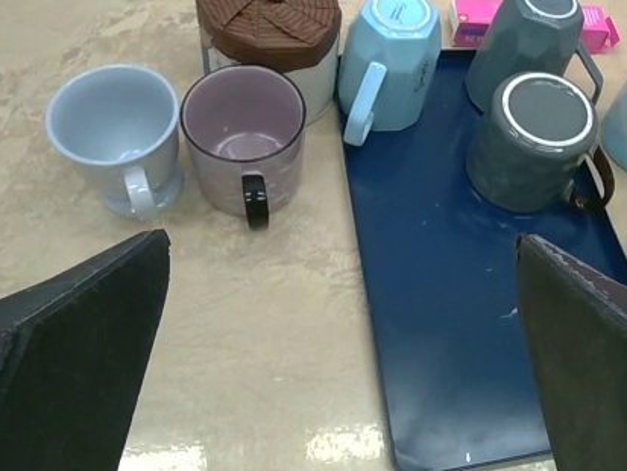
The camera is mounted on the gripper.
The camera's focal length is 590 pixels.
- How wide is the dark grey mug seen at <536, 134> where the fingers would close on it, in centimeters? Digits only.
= 9.7
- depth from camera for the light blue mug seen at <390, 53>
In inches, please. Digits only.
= 18.0
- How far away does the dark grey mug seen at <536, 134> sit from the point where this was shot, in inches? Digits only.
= 17.3
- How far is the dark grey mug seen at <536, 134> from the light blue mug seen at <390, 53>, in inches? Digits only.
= 4.9
